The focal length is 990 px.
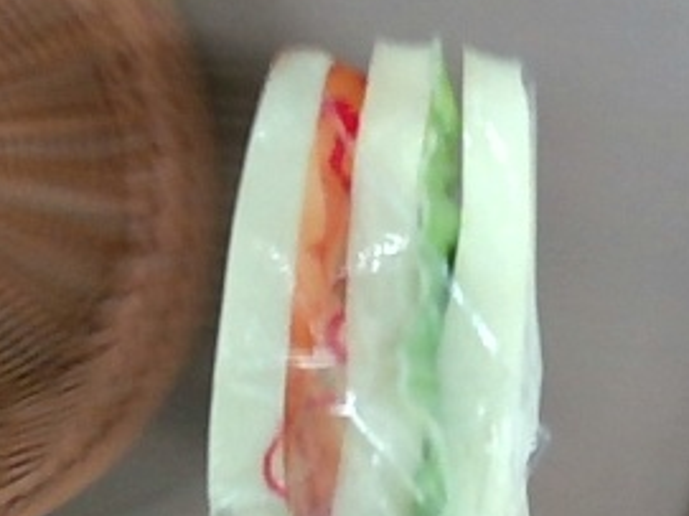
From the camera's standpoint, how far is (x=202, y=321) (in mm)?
378

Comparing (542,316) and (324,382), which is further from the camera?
(542,316)

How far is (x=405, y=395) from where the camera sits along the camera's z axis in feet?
0.413

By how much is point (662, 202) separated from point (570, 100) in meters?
0.052

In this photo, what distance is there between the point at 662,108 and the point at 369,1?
0.114 meters

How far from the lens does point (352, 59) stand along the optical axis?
37.4cm

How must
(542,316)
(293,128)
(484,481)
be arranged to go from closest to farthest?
(484,481) < (293,128) < (542,316)

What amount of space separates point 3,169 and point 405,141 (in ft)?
0.950

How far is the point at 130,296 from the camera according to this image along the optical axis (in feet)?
1.277

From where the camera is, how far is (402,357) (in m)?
0.128

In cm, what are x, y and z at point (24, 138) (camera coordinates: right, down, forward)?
(-11.7, -4.4, 39.2)

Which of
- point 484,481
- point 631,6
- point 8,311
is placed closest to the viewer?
point 484,481

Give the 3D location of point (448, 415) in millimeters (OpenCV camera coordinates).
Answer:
(14, 20, 126)

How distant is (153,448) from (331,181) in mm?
310

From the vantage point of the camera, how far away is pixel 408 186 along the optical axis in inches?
5.39

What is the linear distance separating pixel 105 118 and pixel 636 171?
0.648 feet

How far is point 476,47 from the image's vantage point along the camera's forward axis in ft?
1.194

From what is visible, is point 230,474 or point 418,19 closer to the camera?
point 230,474

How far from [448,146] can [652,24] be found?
235mm

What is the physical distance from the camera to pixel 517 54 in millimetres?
361

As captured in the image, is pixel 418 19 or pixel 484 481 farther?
pixel 418 19

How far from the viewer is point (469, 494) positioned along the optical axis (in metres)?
0.123

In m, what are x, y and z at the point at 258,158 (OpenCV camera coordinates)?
(-0.012, -0.014, 0.146)
